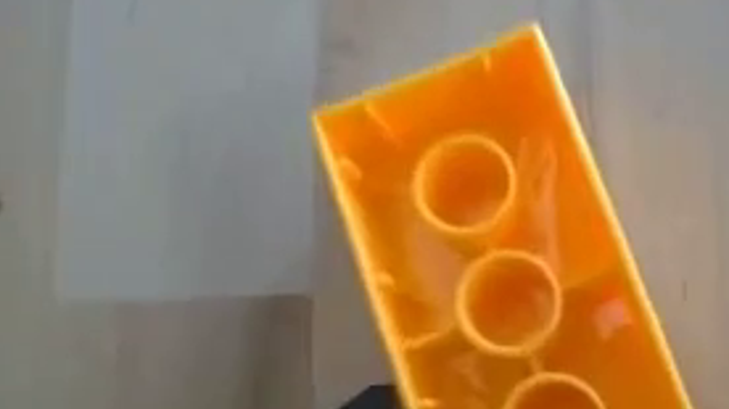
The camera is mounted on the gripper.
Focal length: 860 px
Can you tell how far the spot at pixel (363,405) is from the camera?
Answer:
9.8 centimetres
How far away from the viewer does the spot at pixel (128,230) sit?
Answer:
14.4 centimetres
Is the spot at pixel (265,85) or is the spot at pixel (445,262) the farther one from the camera?
Answer:
The spot at pixel (265,85)
From where the camera stands, is the spot at pixel (400,365) or the spot at pixel (447,17) closer?
Answer:
The spot at pixel (400,365)
